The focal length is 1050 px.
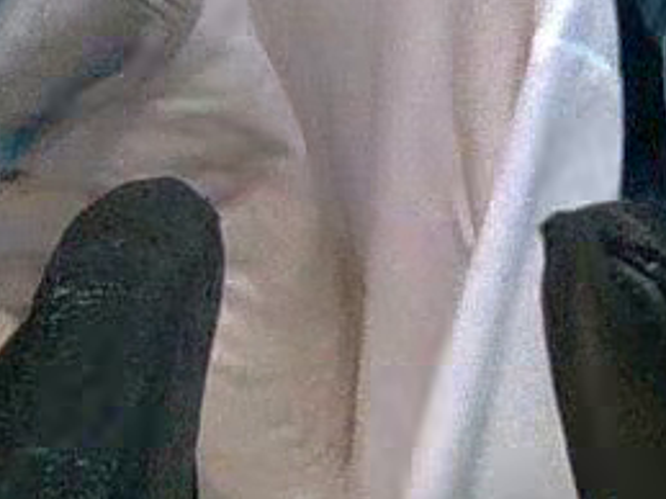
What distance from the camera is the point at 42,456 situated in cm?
6.4

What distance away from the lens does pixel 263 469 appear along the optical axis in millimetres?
512

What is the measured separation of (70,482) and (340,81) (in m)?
0.330

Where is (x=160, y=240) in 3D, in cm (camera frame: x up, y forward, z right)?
(0.1, 8.5, -1.4)

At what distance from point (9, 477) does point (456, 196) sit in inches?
11.46

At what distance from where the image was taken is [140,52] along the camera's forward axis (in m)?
0.298

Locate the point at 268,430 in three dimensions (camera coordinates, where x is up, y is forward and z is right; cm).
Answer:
(-8.2, 48.3, -2.9)

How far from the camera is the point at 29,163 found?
0.326m

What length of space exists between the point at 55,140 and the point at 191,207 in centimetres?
24.2

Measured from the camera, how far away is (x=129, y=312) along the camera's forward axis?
7.5 centimetres

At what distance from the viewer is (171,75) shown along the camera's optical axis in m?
0.307

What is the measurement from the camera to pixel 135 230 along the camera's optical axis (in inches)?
3.41

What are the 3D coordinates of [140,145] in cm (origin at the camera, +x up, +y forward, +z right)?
(3.4, 33.5, -6.2)

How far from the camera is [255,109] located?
1.079ft

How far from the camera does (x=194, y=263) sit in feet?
0.282
